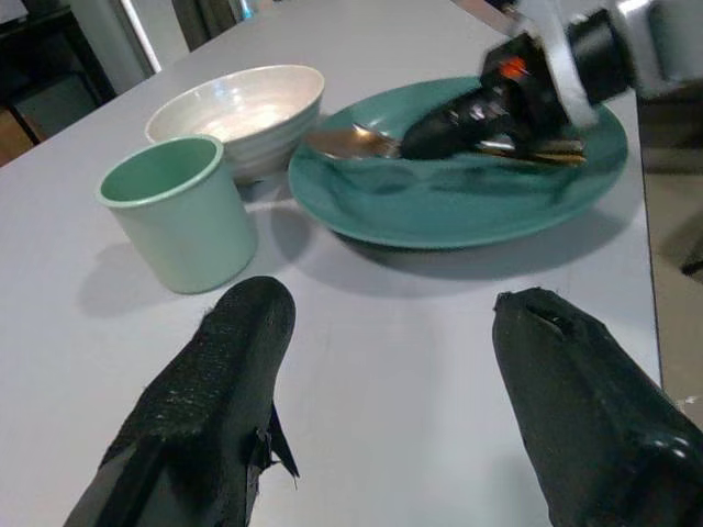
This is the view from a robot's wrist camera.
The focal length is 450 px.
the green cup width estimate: 2.8 inches
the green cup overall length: 4.3 inches
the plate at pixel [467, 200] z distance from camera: 12.2 inches
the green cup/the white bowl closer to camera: the green cup
